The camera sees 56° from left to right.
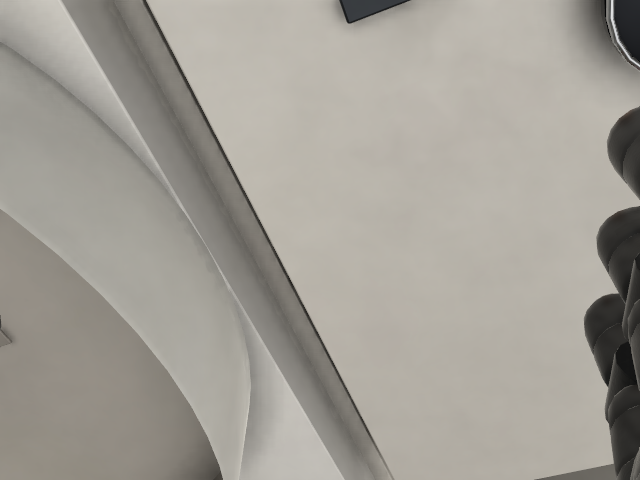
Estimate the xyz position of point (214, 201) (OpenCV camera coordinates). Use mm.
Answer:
(-93, -34, 535)

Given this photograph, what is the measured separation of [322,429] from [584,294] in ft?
0.974

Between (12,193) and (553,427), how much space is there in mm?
531

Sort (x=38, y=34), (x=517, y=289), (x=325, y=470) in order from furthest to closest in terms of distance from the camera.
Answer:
(x=325, y=470)
(x=517, y=289)
(x=38, y=34)

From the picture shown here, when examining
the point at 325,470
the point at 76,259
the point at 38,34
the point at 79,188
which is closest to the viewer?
the point at 76,259

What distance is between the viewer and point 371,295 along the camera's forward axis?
514 mm

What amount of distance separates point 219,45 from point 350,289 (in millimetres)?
223

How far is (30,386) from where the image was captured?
56.7 cm

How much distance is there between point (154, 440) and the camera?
0.608 m

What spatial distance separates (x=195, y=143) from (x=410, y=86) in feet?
0.672

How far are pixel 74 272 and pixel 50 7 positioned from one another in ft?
0.672

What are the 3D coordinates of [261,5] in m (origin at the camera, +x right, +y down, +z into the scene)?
(-0.037, -0.148, 0.383)

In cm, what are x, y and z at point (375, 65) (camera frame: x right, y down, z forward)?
(3.7, -11.6, 40.4)

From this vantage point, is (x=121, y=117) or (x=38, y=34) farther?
(x=121, y=117)

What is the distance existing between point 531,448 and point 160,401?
377 millimetres

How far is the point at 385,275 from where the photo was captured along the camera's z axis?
50.2cm

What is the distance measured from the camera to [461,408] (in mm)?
592

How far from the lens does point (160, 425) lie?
59.5cm

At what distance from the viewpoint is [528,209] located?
0.464m

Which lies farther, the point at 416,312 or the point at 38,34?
the point at 416,312

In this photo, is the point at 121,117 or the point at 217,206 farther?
the point at 217,206

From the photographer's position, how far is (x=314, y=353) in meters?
0.664

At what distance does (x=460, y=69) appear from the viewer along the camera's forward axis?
0.404 m
